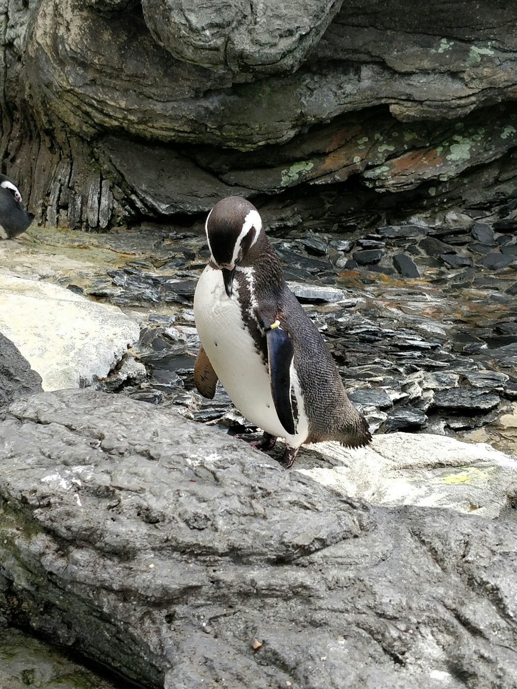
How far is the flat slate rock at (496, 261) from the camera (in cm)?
607.4
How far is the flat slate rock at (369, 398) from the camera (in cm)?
363.1
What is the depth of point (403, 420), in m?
3.492
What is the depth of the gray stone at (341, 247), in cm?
635.9
